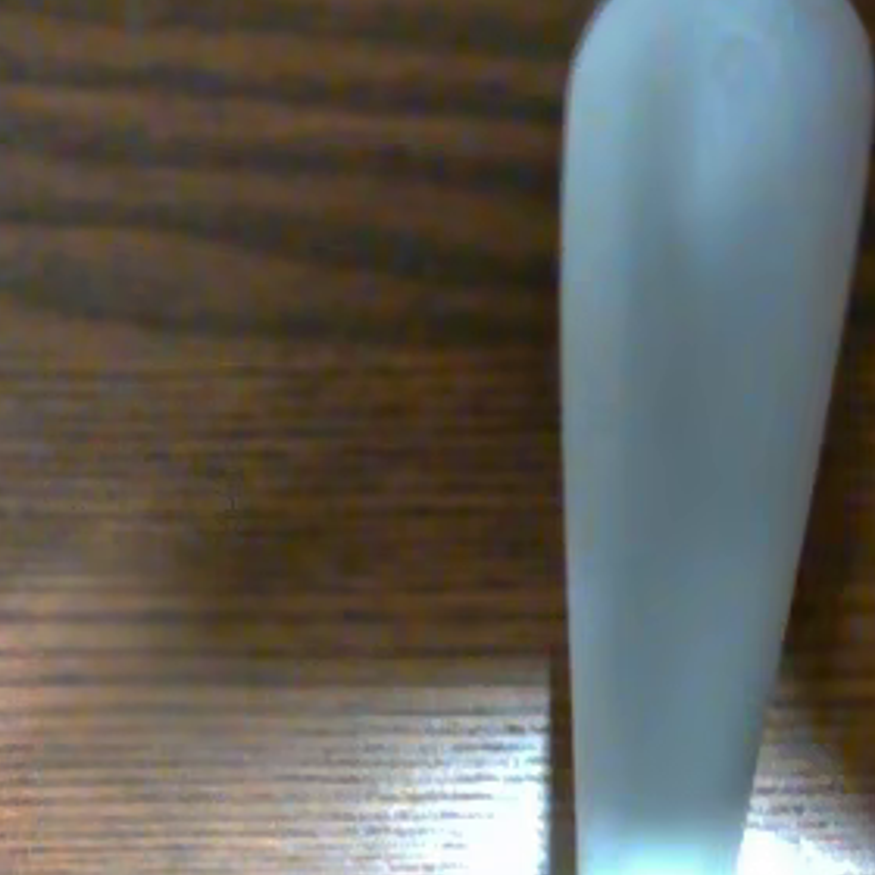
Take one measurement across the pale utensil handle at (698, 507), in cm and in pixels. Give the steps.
Real size ≈ 2.0 cm
Opposite edges: (563, 498), (809, 515)
Apparent size = √((809 - 563)² + (515 - 498)²) = 247 px
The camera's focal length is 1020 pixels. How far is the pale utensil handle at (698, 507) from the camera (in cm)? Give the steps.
Depth = focal length × real size / apparent size = 1020 × 2.0 / 247 = 8.3 cm
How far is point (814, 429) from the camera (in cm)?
7.9
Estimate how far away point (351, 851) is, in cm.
9.8
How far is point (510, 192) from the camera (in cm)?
8.0
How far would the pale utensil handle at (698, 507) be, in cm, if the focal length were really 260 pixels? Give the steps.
Depth = focal length × real size / apparent size = 260 × 2.0 / 247 = 2.1 cm
